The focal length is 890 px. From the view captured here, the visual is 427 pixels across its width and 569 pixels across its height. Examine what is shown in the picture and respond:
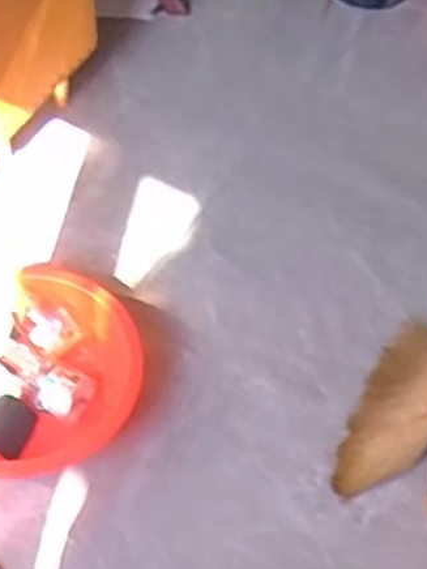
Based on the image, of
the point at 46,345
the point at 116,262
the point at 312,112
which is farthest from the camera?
the point at 312,112

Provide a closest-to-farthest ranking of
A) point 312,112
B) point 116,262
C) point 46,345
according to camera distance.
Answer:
point 46,345, point 116,262, point 312,112

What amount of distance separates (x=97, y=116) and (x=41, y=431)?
738 millimetres

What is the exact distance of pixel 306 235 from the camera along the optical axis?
5.518 feet

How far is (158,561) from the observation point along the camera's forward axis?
1299 mm

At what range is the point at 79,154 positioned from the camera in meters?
1.776

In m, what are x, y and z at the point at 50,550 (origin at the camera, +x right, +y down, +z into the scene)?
(-0.242, 0.395, 1.293)

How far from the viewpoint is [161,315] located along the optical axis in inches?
61.03

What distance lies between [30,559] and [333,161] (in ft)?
3.256

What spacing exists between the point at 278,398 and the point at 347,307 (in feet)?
0.731

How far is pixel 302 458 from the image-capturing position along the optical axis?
1.415 m

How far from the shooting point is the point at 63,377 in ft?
4.506

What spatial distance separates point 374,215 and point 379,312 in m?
0.238

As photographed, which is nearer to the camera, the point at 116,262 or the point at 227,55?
the point at 116,262

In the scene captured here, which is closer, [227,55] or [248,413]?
[248,413]

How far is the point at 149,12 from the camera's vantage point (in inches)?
79.28

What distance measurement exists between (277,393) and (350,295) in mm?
237

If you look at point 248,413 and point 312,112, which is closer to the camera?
point 248,413

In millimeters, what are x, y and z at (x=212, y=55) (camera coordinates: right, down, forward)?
(-6, -498, 1976)

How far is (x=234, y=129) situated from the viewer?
6.041ft

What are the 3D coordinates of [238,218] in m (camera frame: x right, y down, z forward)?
(0.044, -0.123, 1.701)

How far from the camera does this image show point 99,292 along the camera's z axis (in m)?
1.430

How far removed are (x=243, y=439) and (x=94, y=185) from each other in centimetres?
59.5
